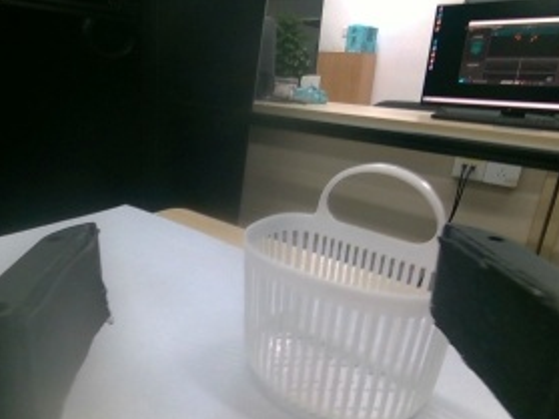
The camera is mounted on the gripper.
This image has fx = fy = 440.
### Estimate, in the real 3D scene, the distance from the spot at pixel <417, 365> to the spot at pixel <445, 125>. Roughly is fine.
1.16 m

### Taking the spot at pixel <491, 367> as the closer one, how much farther is the spot at pixel <253, 359>? Roughly is fine.
0.21 m

### how far the spot at pixel <399, 277> from the spot at pixel <253, 359>
Roughly is fine.
0.11 m

### Which is nearer to us in this shot, the spot at pixel <399, 277> or the spot at pixel <417, 215>?
the spot at pixel <399, 277>

### Estimate how far the spot at pixel <417, 215> lies from the spot at pixel <491, 367> in the physical scene. Roughly is fine.
1.45 m

### Is it the spot at pixel <97, 101> or the spot at pixel <417, 365> that's closer to the camera?
the spot at pixel <417, 365>

